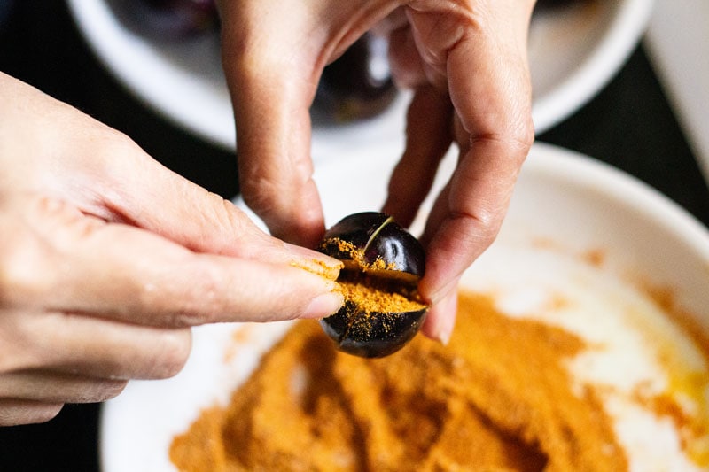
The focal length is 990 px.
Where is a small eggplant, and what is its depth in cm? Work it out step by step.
Pixel: (375, 284)
Endpoints: (371, 212), (378, 355)
Size in pixels = √((378 - 371)² + (355 - 212)²) = 143 px
Real size ≈ 5.0 cm
Depth = focal length · real size / size in pixels = 990 · 5.0 / 143 = 34.6 cm
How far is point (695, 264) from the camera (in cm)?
43.3
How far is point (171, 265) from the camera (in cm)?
26.5
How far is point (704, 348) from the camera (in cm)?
43.5
